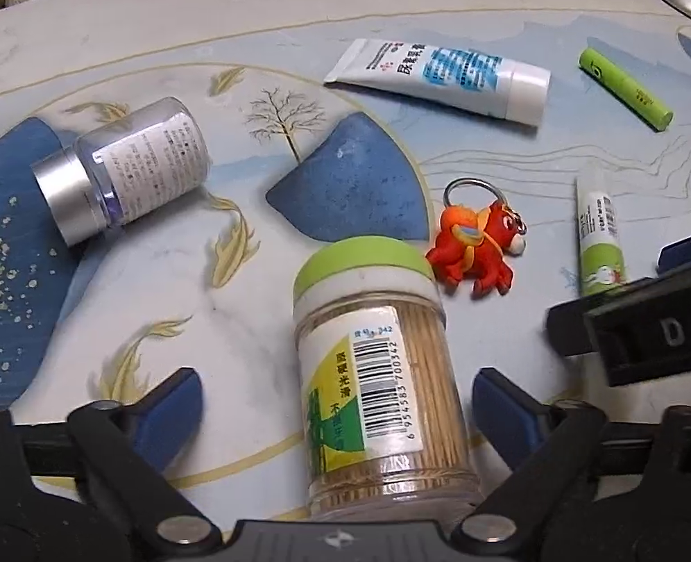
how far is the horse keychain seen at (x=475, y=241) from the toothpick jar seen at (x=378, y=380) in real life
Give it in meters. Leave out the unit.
0.091
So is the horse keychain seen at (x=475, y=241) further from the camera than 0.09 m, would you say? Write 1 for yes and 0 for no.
1
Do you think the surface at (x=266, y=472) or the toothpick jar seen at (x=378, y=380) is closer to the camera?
toothpick jar seen at (x=378, y=380)
